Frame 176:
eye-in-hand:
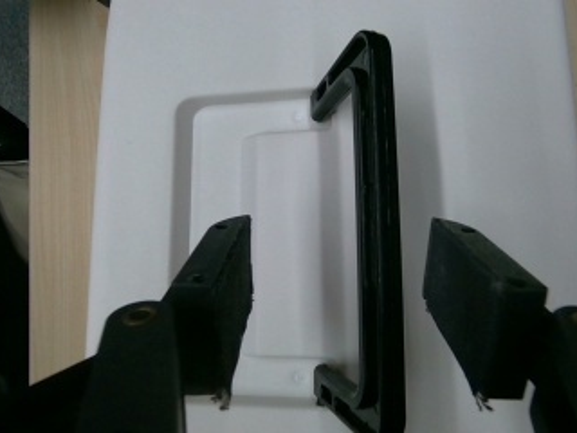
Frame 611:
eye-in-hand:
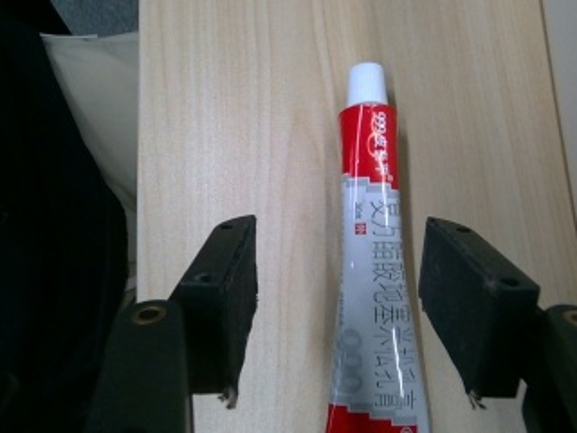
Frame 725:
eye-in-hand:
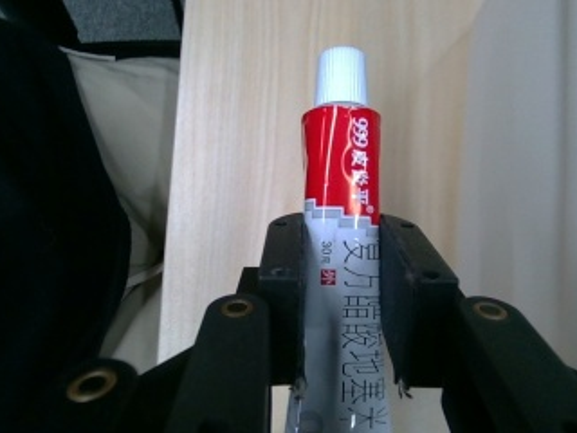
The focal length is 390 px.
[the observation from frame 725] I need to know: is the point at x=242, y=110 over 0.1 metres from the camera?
Yes.
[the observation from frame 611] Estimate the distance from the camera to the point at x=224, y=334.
~0.073 metres.
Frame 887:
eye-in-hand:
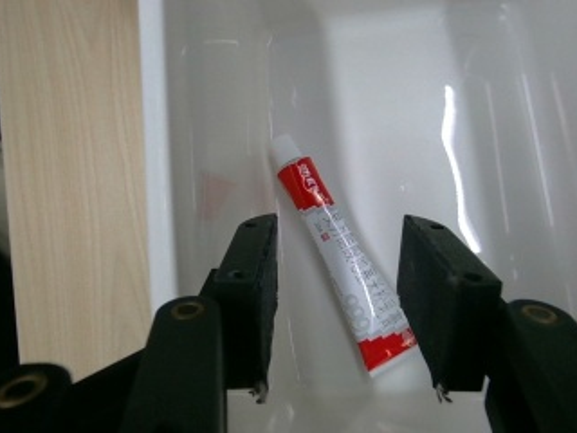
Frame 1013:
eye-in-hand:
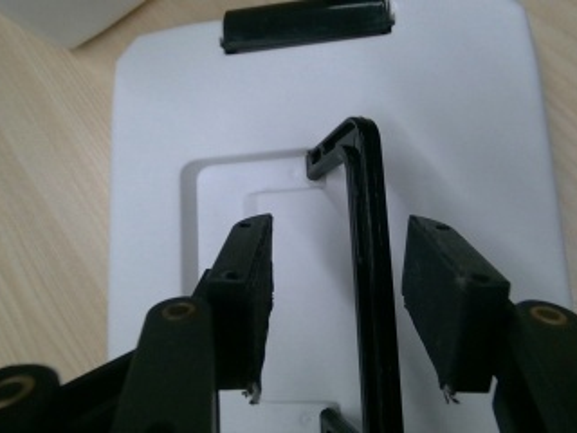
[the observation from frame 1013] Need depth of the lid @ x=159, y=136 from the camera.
~0.166 metres.
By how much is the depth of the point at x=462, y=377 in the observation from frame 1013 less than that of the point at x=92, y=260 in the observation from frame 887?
0.167 metres.
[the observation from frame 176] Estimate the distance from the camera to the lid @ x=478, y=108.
~0.131 metres.
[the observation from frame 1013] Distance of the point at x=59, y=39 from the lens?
~0.193 metres.
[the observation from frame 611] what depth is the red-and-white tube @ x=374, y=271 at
~0.127 metres.
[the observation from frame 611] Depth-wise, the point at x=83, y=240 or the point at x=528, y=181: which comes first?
The point at x=528, y=181.
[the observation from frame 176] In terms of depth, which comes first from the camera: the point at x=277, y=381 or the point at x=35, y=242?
The point at x=277, y=381.
